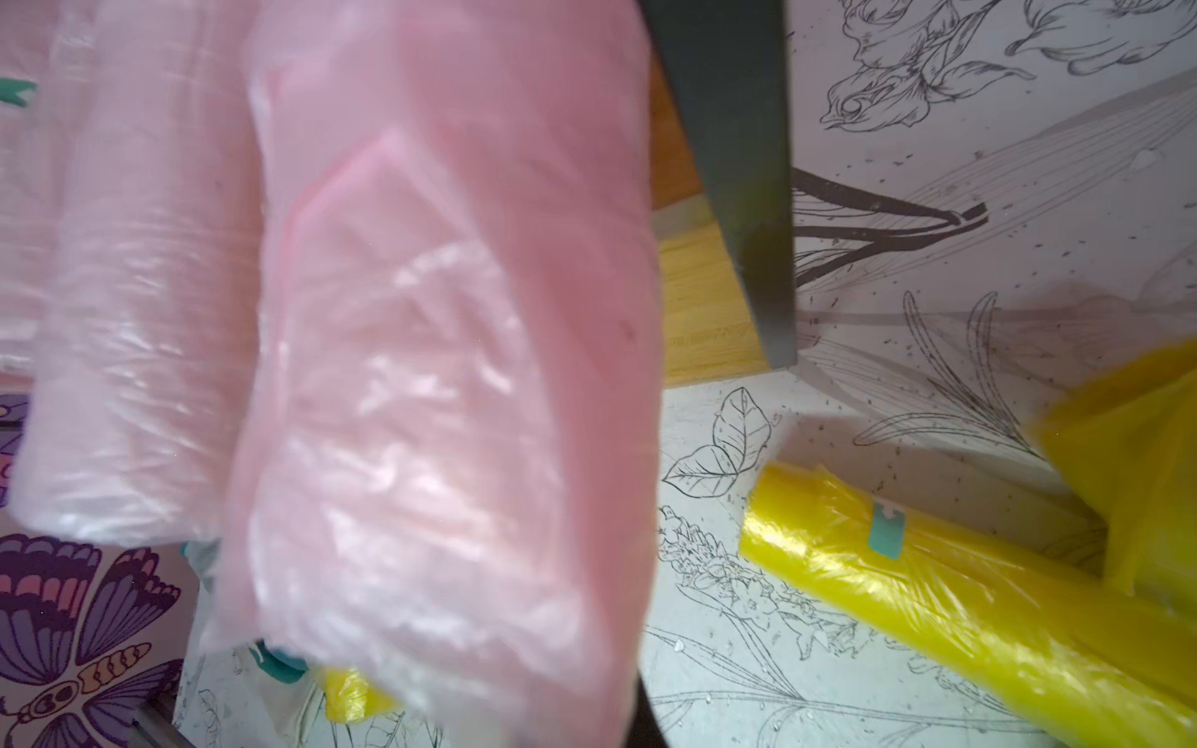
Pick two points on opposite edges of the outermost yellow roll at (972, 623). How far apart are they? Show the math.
Actual span ≈ 4.5 cm
Edges: (953, 668), (1007, 543)
Span in the image = √((1007 − 953)² + (668 − 543)²) = 136 px
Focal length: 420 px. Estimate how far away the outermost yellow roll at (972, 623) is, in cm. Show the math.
Depth = focal length × actual span ÷ span in the image = 420 × 4.5 ÷ 136 = 13.9 cm
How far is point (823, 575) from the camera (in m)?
0.165
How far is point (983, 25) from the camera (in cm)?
20.6
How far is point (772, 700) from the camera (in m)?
0.202
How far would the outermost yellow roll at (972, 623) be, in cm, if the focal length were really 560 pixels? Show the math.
Depth = focal length × actual span ÷ span in the image = 560 × 4.5 ÷ 136 = 18.5 cm
